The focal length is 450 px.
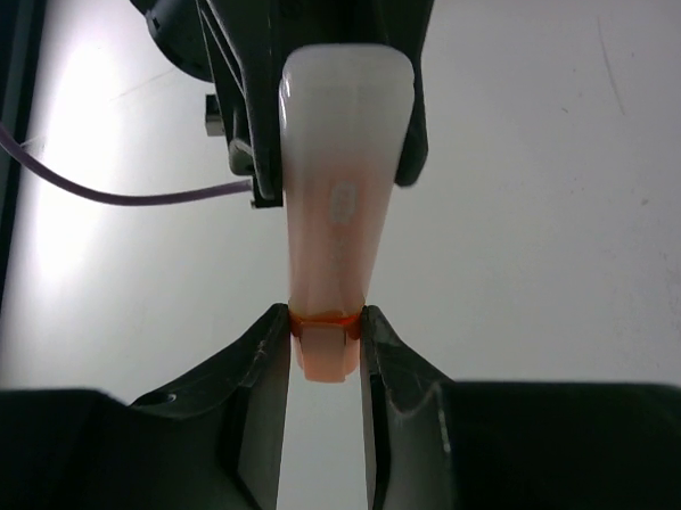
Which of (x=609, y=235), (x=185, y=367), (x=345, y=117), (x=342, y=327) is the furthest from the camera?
(x=185, y=367)

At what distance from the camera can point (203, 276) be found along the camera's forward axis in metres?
0.911

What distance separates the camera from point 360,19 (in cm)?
10.3

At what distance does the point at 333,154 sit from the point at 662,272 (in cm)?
62.9

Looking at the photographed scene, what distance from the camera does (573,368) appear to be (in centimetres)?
58.9

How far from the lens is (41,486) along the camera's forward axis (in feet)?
0.103

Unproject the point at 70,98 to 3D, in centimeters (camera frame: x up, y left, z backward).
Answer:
(45.2, 78.1, -128.5)

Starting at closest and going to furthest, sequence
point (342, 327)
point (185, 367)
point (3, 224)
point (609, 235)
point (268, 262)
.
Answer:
point (342, 327) < point (609, 235) < point (268, 262) < point (185, 367) < point (3, 224)

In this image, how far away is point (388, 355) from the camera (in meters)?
0.098

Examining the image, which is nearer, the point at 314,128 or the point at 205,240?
the point at 314,128

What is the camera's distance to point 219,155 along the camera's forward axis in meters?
0.922

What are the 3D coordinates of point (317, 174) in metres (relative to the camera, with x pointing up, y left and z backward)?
(0.015, 0.004, -0.085)

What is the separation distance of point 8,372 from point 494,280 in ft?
4.352

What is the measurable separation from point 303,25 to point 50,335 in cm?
131.6

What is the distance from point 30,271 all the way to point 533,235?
130.3cm

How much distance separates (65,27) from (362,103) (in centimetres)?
169.2

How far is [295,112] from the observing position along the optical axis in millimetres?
76

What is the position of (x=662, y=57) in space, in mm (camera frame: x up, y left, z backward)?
(270, -439, -605)

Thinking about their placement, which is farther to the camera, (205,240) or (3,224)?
(3,224)

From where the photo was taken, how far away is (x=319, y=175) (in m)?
0.085

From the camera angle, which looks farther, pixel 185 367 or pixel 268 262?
pixel 185 367

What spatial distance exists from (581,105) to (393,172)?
2.265 feet

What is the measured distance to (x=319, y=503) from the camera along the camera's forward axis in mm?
682
